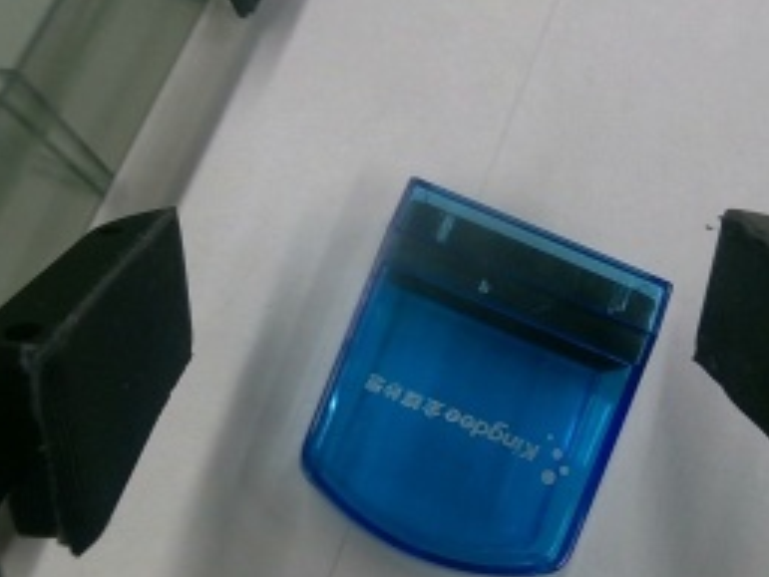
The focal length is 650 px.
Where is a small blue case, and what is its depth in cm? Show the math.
Location: (489, 384)
Endpoints: (416, 553), (542, 230)
Span in the image = √((542 − 416)² + (553 − 230)²) = 347 px
Actual span ≈ 5.9 cm
Distance from the camera = focal length × actual span ÷ span in the image = 650 × 5.9 ÷ 347 = 11.1 cm
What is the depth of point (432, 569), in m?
0.121
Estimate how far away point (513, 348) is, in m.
0.111
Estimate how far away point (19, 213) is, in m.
0.102
